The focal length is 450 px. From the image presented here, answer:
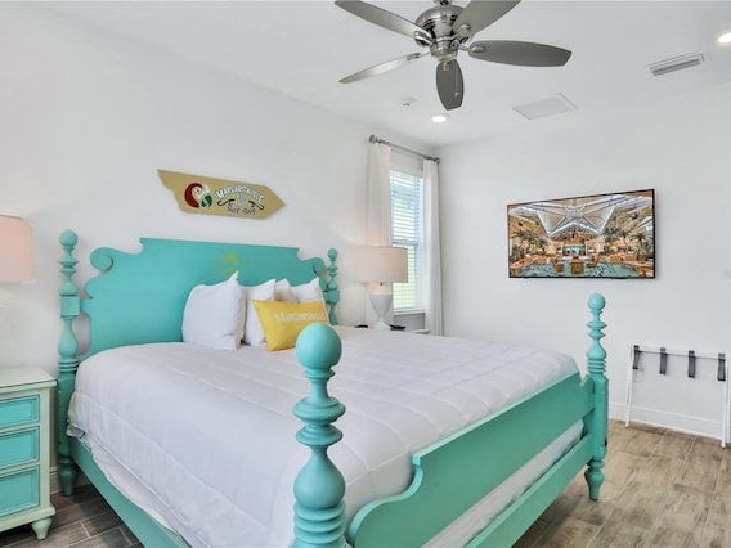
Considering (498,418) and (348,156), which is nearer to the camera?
(498,418)

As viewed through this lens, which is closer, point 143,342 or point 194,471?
point 194,471

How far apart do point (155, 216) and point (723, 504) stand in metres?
3.58

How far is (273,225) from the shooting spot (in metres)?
3.49

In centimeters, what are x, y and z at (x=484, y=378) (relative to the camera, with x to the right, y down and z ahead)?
(47, 42, 179)

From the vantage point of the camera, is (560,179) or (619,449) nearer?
(619,449)

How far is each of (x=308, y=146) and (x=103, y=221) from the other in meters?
1.75

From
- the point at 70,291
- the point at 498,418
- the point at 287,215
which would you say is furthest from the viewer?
the point at 287,215

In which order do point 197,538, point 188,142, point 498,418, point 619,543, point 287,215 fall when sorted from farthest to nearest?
point 287,215
point 188,142
point 619,543
point 498,418
point 197,538

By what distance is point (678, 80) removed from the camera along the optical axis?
327 centimetres

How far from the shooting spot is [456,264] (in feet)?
16.0

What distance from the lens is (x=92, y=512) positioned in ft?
7.11

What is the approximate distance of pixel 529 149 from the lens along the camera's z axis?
435 centimetres

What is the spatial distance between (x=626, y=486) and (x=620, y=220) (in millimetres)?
2157

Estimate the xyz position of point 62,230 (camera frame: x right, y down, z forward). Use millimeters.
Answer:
(-1673, -238, 2427)

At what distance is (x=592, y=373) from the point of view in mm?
2415

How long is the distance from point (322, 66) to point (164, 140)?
1160mm

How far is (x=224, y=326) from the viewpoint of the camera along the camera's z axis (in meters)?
2.53

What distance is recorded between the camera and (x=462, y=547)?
54.2 inches

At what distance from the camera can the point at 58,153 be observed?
2415mm

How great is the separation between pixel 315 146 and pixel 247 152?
0.70 metres

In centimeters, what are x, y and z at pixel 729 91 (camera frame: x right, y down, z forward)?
(266, -134, 332)

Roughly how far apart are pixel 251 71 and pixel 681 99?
129 inches
